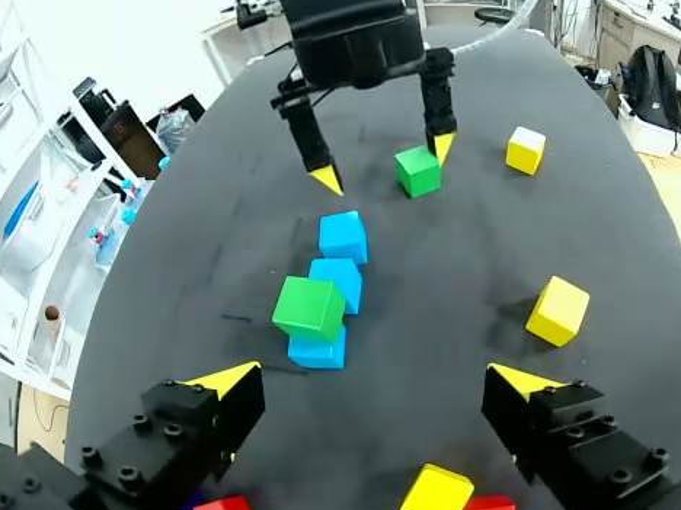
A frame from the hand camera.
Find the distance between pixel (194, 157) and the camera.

42.8 centimeters.

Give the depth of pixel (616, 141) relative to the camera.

23.3 centimeters.

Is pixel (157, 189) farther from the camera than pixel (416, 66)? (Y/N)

Y.

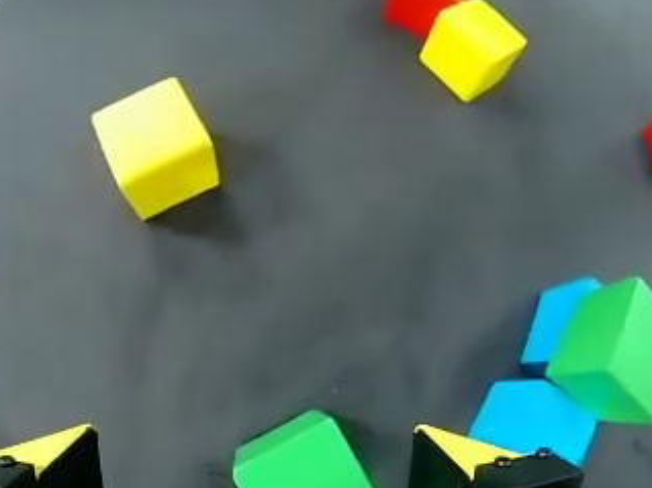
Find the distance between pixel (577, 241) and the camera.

16.5 centimeters.

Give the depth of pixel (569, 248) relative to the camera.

16.4 centimeters.

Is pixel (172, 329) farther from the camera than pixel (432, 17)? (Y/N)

N.

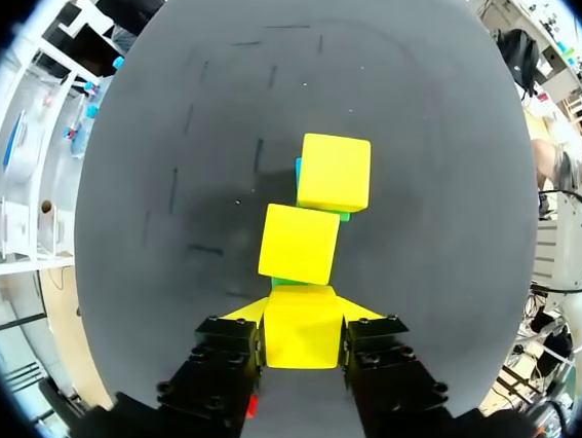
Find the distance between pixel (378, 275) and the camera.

17.1 centimeters.

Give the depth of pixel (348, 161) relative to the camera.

8.8 centimeters.

